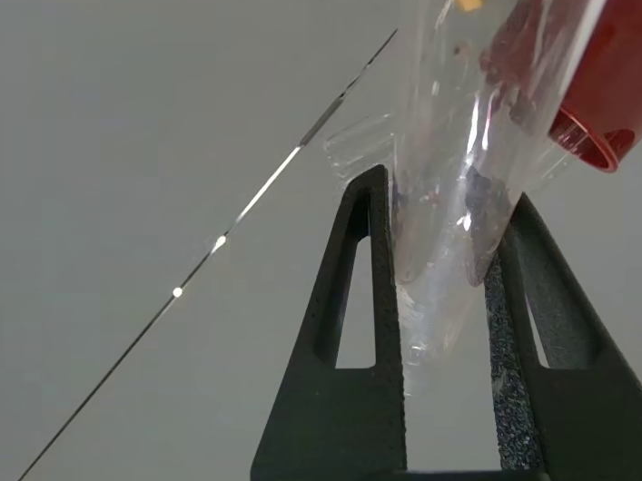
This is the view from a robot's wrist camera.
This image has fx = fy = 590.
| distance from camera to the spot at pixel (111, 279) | 19 inches |
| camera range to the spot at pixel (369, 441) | 3 inches |
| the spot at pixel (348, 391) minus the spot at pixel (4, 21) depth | -13 inches |
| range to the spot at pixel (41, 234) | 18 inches |
